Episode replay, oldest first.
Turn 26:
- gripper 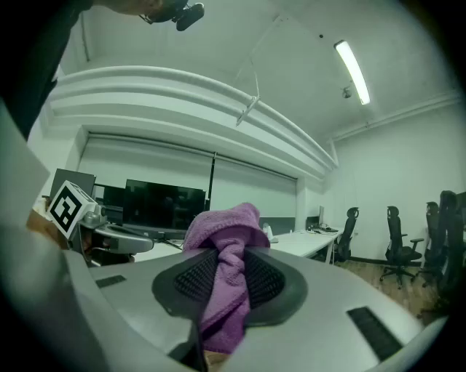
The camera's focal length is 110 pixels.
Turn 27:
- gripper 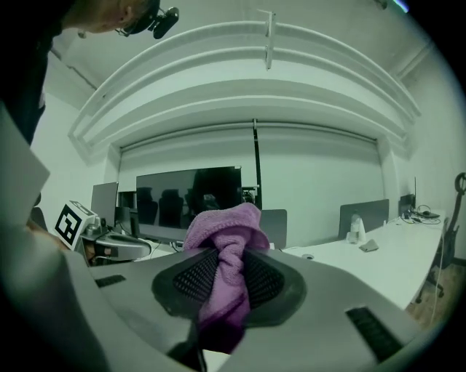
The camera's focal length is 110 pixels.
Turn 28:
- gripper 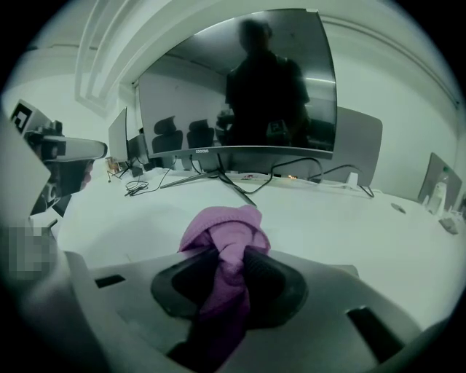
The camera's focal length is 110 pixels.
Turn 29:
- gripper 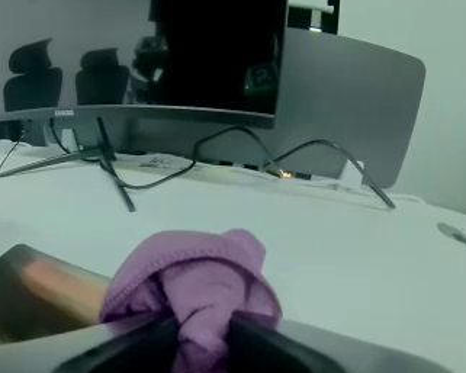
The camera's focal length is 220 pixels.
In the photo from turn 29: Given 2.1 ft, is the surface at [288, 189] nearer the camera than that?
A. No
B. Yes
B. Yes
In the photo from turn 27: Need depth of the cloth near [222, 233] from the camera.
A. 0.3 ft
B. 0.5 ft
A. 0.3 ft
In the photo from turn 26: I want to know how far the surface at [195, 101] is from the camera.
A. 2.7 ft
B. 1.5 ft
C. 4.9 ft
A. 2.7 ft
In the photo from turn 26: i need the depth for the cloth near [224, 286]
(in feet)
0.3 ft
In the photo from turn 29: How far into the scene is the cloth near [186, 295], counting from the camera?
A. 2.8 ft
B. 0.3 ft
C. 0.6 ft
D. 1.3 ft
B. 0.3 ft
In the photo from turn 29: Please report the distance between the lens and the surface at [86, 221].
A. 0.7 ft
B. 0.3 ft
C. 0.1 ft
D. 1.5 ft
A. 0.7 ft
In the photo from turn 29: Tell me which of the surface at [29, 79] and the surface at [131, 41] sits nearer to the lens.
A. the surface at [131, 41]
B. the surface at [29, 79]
A. the surface at [131, 41]
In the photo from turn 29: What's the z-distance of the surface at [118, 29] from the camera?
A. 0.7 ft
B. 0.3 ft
A. 0.7 ft
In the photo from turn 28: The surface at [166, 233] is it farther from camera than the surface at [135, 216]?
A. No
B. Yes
A. No
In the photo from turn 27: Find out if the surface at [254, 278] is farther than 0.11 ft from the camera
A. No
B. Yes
B. Yes
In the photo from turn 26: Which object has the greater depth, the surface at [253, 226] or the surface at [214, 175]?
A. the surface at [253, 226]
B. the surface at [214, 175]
B. the surface at [214, 175]
